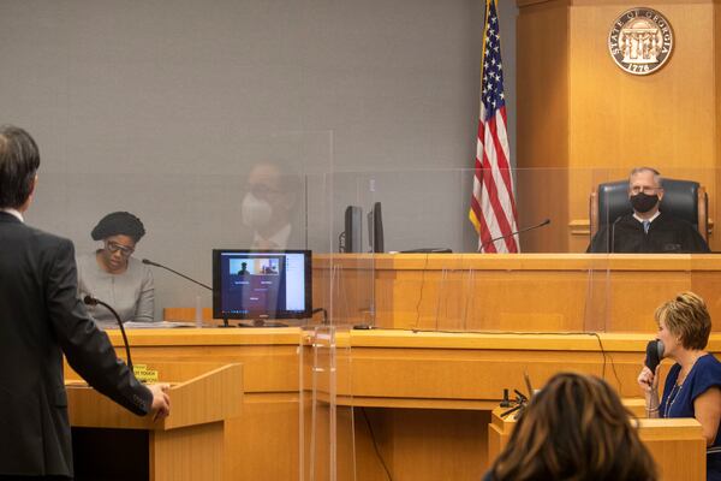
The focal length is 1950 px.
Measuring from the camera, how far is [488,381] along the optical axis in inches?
352

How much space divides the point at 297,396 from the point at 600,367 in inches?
56.4

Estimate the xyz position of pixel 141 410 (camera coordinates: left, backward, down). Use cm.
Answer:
(61, -540, 47)

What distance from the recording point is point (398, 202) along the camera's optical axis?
9.50 metres

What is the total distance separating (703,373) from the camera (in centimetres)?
700

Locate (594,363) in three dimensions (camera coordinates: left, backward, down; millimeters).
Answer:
(-1065, -8865, 561)

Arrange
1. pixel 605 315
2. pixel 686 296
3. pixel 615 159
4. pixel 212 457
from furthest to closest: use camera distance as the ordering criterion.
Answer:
1. pixel 615 159
2. pixel 605 315
3. pixel 686 296
4. pixel 212 457

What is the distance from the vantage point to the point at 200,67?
1476 centimetres

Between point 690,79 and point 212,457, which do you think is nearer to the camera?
point 212,457

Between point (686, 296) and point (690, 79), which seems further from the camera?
point (690, 79)

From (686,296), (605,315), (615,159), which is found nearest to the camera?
(686,296)

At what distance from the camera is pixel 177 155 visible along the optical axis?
30.7ft

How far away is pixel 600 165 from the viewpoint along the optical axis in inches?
550

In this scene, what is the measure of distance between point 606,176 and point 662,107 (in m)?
4.82

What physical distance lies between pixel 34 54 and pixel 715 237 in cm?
683

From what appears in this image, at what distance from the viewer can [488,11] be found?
14.3 m

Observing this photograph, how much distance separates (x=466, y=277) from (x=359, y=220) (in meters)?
0.59

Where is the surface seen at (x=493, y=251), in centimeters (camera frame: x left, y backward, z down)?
(-65, -955, 6)

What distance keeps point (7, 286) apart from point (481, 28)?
414 inches

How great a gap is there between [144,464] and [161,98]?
27.4 feet

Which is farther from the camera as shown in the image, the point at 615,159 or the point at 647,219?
the point at 615,159

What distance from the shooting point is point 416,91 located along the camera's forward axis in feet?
49.5

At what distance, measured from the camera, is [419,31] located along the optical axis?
15100 millimetres
